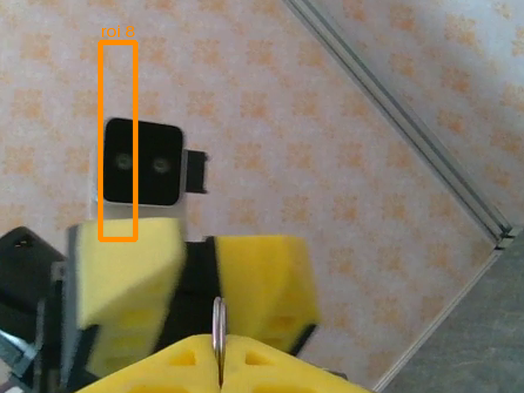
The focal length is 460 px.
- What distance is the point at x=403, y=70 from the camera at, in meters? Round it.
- 0.78 m
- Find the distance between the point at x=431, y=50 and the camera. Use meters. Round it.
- 0.70 m
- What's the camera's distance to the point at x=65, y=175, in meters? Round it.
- 0.73 m
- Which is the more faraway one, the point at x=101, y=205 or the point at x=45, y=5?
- the point at x=45, y=5
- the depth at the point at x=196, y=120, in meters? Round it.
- 0.78 m
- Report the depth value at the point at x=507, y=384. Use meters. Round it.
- 0.58 m
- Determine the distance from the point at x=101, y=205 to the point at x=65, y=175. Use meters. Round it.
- 0.57 m
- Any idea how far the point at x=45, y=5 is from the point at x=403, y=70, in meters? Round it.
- 0.61 m
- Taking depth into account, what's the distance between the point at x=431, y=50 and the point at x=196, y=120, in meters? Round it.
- 0.38 m
